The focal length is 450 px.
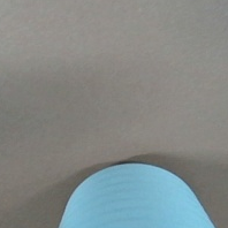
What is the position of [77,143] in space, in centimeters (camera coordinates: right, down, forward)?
(-1.6, 1.2, 18.8)

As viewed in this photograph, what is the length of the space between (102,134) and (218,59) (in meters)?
0.06

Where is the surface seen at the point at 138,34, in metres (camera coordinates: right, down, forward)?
(0.009, -0.031, 0.177)

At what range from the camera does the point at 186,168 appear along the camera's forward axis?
0.19 m

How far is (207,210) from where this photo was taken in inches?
7.66

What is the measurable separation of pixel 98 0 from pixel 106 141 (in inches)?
2.24

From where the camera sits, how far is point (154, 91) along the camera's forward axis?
0.18m

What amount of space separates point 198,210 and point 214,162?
0.097ft

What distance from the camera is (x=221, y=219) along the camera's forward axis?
0.20m

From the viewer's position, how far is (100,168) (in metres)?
0.19

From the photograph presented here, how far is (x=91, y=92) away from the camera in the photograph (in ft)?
0.60

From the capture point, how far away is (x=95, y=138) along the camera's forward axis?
0.614 ft

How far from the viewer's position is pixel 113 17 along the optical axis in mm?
176

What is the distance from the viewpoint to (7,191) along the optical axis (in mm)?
193

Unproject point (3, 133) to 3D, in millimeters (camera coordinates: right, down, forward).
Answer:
(-47, 8, 187)

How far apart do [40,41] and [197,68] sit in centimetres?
6.3
